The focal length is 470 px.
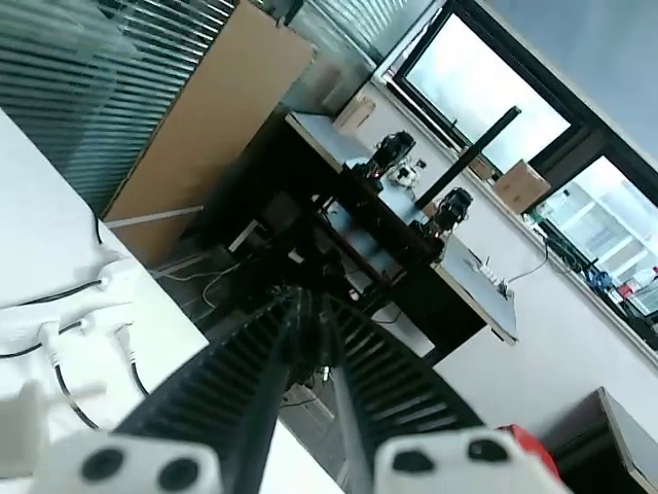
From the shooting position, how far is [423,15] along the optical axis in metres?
2.362

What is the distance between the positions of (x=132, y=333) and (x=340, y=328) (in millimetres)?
498

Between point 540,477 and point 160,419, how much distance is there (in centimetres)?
6.9

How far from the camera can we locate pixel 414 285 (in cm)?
177.2

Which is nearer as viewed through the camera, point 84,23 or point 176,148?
point 84,23

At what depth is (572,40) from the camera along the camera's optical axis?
2.220 meters

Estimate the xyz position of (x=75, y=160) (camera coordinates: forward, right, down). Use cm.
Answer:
(116.2, -61.3, -19.8)

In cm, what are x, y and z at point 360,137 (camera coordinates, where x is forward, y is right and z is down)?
(259.6, 20.8, -57.1)

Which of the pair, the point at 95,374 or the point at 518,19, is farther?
the point at 518,19

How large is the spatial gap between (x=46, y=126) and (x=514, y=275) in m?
2.052

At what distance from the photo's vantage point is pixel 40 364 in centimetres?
44.7

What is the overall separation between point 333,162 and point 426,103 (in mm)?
943

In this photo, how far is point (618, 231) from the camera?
7.825 ft

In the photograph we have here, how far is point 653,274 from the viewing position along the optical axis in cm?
236.8

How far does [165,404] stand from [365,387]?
4.1cm

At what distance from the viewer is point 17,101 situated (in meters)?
0.926

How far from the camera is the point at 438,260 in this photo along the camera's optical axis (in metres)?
1.677

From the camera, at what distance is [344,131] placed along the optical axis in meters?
2.525

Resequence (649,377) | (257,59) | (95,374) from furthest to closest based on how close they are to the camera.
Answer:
(649,377), (257,59), (95,374)

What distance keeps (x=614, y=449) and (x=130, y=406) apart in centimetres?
190.3

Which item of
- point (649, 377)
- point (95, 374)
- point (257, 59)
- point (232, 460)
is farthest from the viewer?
point (649, 377)

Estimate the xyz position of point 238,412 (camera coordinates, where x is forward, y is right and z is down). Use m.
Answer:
(0.095, -0.017, 0.035)

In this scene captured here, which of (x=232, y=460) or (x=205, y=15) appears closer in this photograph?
(x=232, y=460)
